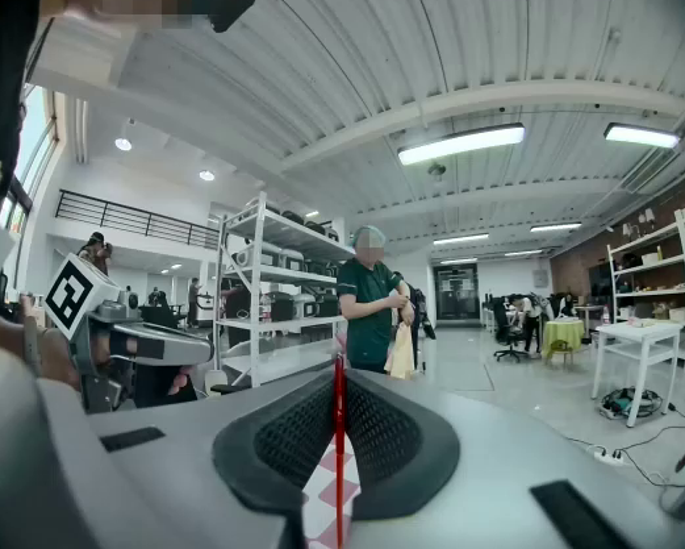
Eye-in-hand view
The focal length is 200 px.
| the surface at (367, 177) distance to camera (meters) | 2.70 |
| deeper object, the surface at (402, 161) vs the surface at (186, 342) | surface at (402, 161) |
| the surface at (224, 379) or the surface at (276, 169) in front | surface at (224, 379) |
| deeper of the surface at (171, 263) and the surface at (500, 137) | surface at (171, 263) |
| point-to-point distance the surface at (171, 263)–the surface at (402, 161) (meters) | 8.49 |
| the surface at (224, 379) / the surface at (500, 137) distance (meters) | 3.14 |
